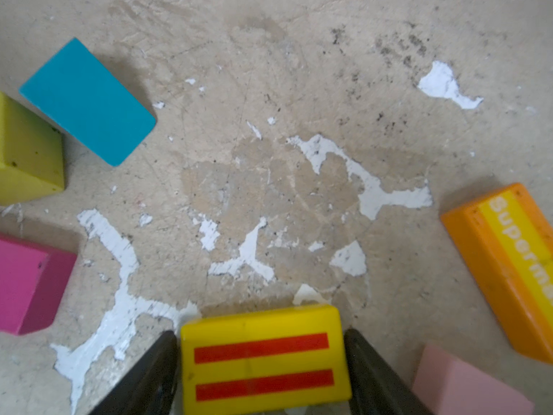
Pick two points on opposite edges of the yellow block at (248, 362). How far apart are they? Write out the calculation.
Real span ≈ 5.6 cm
Opposite edges: (182, 371), (344, 351)
Apparent span = √((344 - 182)² + (371 - 351)²) = 163 px
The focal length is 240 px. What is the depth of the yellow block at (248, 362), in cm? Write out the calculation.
Distance from the camera = focal length × real span / apparent span = 240 × 5.6 / 163 = 8.2 cm
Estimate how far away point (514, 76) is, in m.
0.125
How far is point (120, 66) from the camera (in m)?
0.126
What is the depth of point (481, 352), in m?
0.098
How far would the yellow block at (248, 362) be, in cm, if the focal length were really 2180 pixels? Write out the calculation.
Distance from the camera = focal length × real span / apparent span = 2180 × 5.6 / 163 = 74.9 cm
